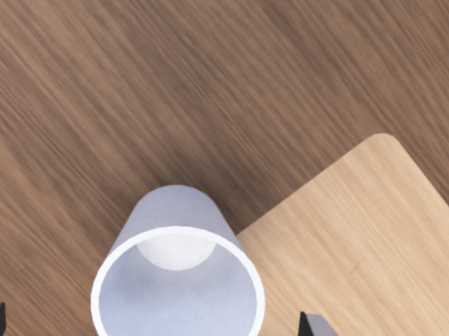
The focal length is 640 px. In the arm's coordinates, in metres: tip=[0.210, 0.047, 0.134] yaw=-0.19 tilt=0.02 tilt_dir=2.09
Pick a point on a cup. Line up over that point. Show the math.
Cup: pixel (177, 286)
Where the gripper would land: (161, 128)
Error right in the image ≈ 0.010 m
Error up in the image ≈ -0.080 m
Image right, in the arm's axes = (cos(yaw), sin(yaw)) = (cos(-0.19), sin(-0.19)) = (0.982, -0.189)
Image up, in the arm's axes = (-sin(yaw), cos(yaw)) = (0.189, 0.982)
Move = error right * image right + error up * image up = 0.010 * (0.982, -0.189) + (-0.080) * (0.189, 0.982) = (-0.005, -0.080) m
New position = tip + move = (0.210, 0.047) + (-0.005, -0.080) = (0.205, -0.033) m
Distance to move = sqrt((-0.005)^2 + (-0.080)^2) = 0.080 m
Lined up already (within 0.02 m)? 0.080 >= 0.02, so no
